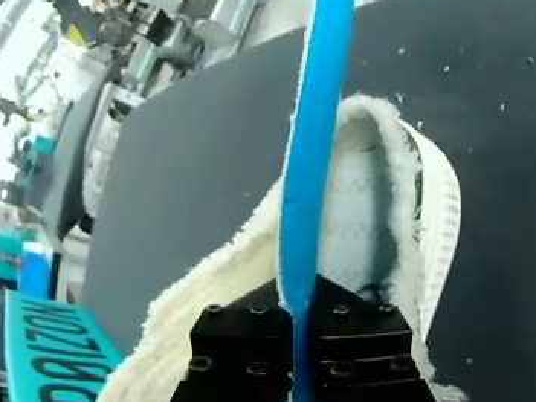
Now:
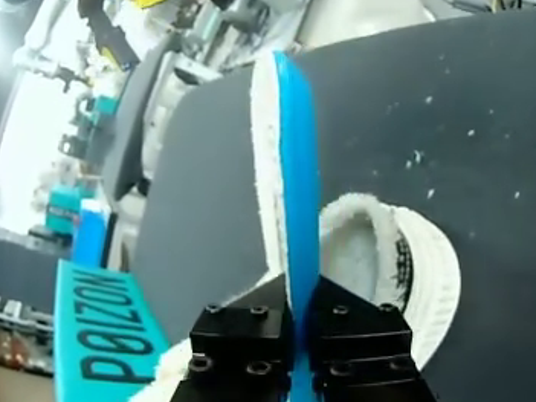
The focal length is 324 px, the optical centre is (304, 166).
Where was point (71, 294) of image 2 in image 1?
[21, 321]
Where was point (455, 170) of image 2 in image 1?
[439, 100]
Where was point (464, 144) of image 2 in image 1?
[442, 78]
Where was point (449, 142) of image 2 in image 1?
[427, 80]
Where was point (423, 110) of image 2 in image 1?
[397, 60]
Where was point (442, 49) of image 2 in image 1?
[405, 13]
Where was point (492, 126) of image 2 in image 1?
[464, 60]
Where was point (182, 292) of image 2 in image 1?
[143, 308]
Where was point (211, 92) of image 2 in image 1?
[161, 101]
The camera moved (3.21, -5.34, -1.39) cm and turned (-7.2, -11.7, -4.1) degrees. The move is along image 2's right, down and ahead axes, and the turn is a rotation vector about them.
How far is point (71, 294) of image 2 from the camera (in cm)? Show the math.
Match in image 1: (21, 321)
Lens distortion: too large to triangulate
Depth ≈ 36.2 cm
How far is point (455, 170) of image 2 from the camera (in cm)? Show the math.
Match in image 1: (439, 100)
Lens distortion: too large to triangulate
Depth ≈ 16.2 cm
